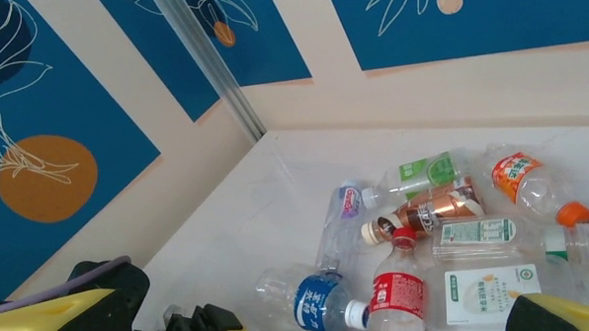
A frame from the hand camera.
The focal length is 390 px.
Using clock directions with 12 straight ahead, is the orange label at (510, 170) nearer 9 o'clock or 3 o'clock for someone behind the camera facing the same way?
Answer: 3 o'clock
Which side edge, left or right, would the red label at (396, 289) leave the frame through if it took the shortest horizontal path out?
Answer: right
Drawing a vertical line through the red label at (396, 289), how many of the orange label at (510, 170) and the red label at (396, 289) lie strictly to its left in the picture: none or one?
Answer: none
